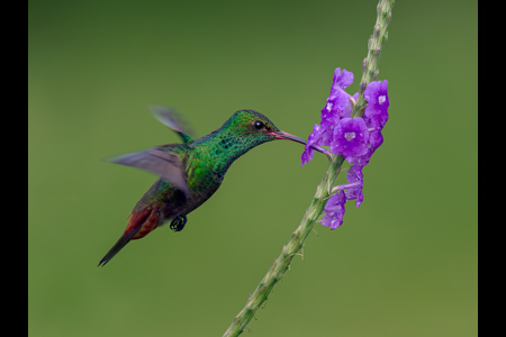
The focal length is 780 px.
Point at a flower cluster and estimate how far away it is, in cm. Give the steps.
Pixel: (349, 138)
Edge pixels: (334, 228), (352, 73)
Size in the image = √((352 - 334)² + (228 - 73)²) = 156 px
True size ≈ 5.9 cm
Distance from the camera = focal length · true size / size in the image = 780 · 5.9 / 156 = 29.5 cm
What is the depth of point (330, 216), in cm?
31.7
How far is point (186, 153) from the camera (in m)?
0.351
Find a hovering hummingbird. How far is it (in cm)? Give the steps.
Pixel: (189, 169)
Edge pixels: (99, 263), (261, 115)
Size in the image = √((261 - 99)² + (263 - 115)²) = 219 px
True size ≈ 9.8 cm
Distance from the camera = focal length · true size / size in the image = 780 · 9.8 / 219 = 34.9 cm
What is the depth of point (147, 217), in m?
0.358
